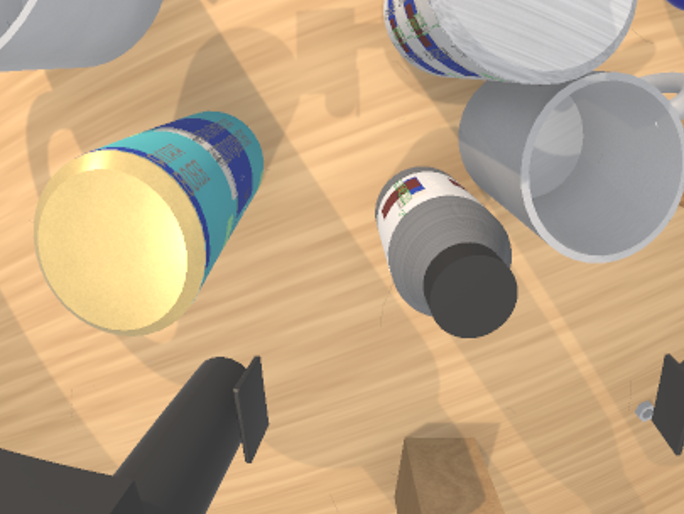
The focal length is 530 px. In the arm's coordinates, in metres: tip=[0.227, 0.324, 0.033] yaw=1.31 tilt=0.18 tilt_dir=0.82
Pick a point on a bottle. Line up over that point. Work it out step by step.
Bottle: at (446, 252)
Where the gripper would land: (403, 241)
Offset right in the picture ~ 0.012 m
Offset up in the picture ~ 0.002 m
Picture right, in the arm's axes = (cos(yaw), sin(yaw)) = (cos(1.31), sin(1.31)) = (0.258, 0.966)
Picture up, in the arm's axes = (-sin(yaw), cos(yaw)) = (-0.966, 0.258)
Move = offset right * picture right + offset up * picture up = 0.012 * (0.258, 0.966) + 0.002 * (-0.966, 0.258) = (0.001, 0.012) m
Target = tip + move = (0.227, 0.324) + (0.001, 0.012) = (0.228, 0.336) m
Length of the move = sqrt(0.001**2 + 0.012**2) = 0.012 m
Already lined up (within 0.02 m)? 0.012 < 0.02, so yes
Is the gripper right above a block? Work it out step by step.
Block: at (446, 509)
Where the gripper would land: (403, 241)
Offset right in the picture ~ 0.024 m
Offset up in the picture ~ -0.158 m
Picture right, in the arm's axes = (cos(yaw), sin(yaw)) = (cos(1.31), sin(1.31)) = (0.258, 0.966)
Picture up, in the arm's axes = (-sin(yaw), cos(yaw)) = (-0.966, 0.258)
Move = offset right * picture right + offset up * picture up = 0.024 * (0.258, 0.966) + (-0.158) * (-0.966, 0.258) = (0.159, -0.018) m
Target = tip + move = (0.227, 0.324) + (0.159, -0.018) = (0.386, 0.306) m
Length of the move = sqrt(0.159**2 + (-0.018)**2) = 0.160 m
Lined up (within 0.02 m)? 0.160 >= 0.02, so no
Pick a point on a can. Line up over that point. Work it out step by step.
Can: at (146, 220)
Where the gripper would land: (403, 241)
Offset right in the picture ~ -0.073 m
Offset up in the picture ~ 0.028 m
Picture right, in the arm's axes = (cos(yaw), sin(yaw)) = (cos(1.31), sin(1.31)) = (0.258, 0.966)
Picture up, in the arm's axes = (-sin(yaw), cos(yaw)) = (-0.966, 0.258)
Move = offset right * picture right + offset up * picture up = -0.073 * (0.258, 0.966) + 0.028 * (-0.966, 0.258) = (-0.046, -0.063) m
Target = tip + move = (0.227, 0.324) + (-0.046, -0.063) = (0.181, 0.261) m
Length of the move = sqrt((-0.046)**2 + (-0.063)**2) = 0.078 m
Already lined up (within 0.02 m)? 0.078 >= 0.02, so no
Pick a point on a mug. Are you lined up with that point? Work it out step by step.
Mug: at (583, 158)
Where the gripper would land: (403, 241)
Offset right in the picture ~ 0.105 m
Offset up in the picture ~ 0.019 m
Picture right, in the arm's axes = (cos(yaw), sin(yaw)) = (cos(1.31), sin(1.31)) = (0.258, 0.966)
Picture up, in the arm's axes = (-sin(yaw), cos(yaw)) = (-0.966, 0.258)
Move = offset right * picture right + offset up * picture up = 0.105 * (0.258, 0.966) + 0.019 * (-0.966, 0.258) = (0.009, 0.106) m
Target = tip + move = (0.227, 0.324) + (0.009, 0.106) = (0.236, 0.430) m
Length of the move = sqrt(0.009**2 + 0.106**2) = 0.106 m
Lined up (within 0.02 m)? 0.106 >= 0.02, so no
